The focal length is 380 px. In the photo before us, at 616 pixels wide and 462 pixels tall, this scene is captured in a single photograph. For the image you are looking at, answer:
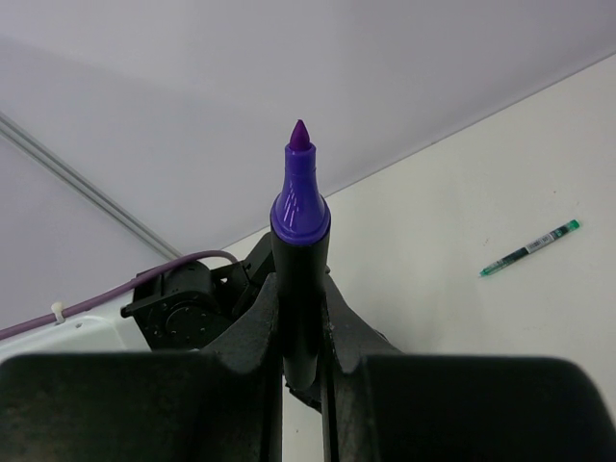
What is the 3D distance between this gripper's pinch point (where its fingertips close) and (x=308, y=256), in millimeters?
54

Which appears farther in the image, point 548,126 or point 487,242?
point 548,126

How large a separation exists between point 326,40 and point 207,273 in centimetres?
49.3

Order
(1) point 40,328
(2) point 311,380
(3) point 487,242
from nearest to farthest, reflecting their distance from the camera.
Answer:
(2) point 311,380, (1) point 40,328, (3) point 487,242

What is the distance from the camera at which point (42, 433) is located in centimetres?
3.1

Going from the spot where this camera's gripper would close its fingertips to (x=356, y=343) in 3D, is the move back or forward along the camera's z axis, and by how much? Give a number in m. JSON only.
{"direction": "back", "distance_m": 0.066}

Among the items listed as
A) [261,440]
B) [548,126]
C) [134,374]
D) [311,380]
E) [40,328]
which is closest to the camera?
[134,374]

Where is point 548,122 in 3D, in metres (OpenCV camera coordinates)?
(0.361, -0.163, 0.555)

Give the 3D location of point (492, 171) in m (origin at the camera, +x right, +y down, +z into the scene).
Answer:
(0.278, -0.090, 0.560)

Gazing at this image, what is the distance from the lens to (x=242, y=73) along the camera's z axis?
0.703m

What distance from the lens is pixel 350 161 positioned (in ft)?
2.623

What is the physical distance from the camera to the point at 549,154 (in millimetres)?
512

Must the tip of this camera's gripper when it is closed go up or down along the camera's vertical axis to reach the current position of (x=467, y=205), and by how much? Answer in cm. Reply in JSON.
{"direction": "up", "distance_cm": 6.0}

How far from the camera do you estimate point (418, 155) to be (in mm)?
716

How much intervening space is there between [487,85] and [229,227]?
673 mm

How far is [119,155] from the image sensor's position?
887 mm

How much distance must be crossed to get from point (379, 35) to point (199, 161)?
470 millimetres

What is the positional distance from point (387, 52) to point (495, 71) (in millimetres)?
185

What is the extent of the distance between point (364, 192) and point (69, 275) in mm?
711

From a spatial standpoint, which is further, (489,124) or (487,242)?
(489,124)

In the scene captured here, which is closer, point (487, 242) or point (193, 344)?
point (193, 344)

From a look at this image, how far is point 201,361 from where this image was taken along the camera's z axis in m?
0.041

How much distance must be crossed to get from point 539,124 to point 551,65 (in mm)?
129

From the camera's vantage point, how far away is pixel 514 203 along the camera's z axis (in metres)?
0.494

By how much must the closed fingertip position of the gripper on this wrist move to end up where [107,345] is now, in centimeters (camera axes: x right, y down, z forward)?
(-15.0, 6.6, 13.7)

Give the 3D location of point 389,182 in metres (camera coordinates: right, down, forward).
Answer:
(0.158, -0.095, 0.718)

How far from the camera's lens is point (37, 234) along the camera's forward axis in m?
0.855
